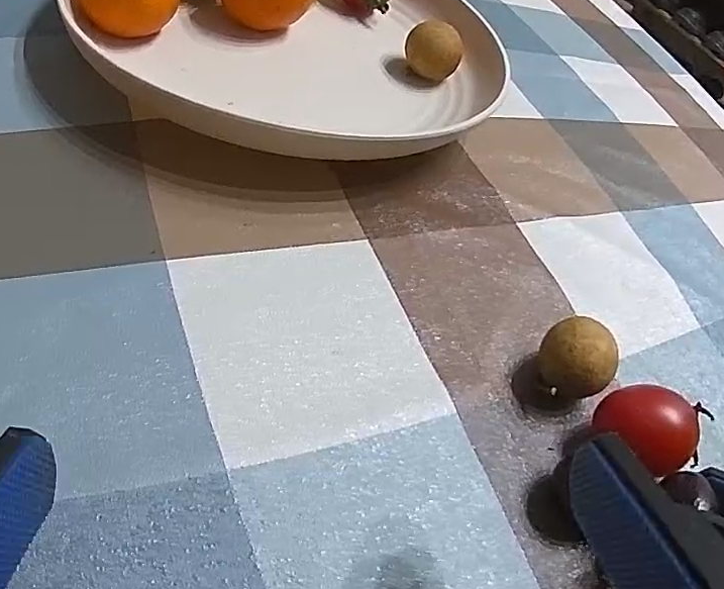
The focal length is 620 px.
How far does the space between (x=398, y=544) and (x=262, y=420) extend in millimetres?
51

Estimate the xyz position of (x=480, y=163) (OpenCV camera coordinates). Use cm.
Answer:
(5.5, -6.0, 28.0)

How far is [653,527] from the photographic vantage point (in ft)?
0.264

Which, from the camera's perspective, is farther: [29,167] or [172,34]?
[172,34]

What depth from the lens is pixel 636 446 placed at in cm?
17.7

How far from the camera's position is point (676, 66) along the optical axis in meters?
0.490

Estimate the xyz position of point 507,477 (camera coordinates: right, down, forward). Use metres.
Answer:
(0.045, 0.056, 0.182)

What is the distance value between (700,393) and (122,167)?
0.812 ft

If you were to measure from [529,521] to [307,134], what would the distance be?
144mm

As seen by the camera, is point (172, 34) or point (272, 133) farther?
point (172, 34)

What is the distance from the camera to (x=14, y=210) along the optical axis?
18.3cm

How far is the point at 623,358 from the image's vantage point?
230mm

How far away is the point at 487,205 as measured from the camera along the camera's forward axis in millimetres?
262

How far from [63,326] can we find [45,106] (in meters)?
0.108

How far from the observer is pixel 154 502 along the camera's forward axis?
14.5 centimetres

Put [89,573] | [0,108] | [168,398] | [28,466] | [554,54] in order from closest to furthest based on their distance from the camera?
[28,466] < [89,573] < [168,398] < [0,108] < [554,54]

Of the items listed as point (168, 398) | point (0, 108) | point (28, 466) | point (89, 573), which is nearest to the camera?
point (28, 466)

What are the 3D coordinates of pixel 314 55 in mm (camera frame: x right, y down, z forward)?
(-22, -118, 290)

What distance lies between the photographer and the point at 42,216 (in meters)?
0.186

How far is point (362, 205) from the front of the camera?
0.236 metres

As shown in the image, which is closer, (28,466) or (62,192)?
(28,466)

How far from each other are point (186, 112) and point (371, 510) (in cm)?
14.1

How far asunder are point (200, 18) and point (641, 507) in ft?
0.943
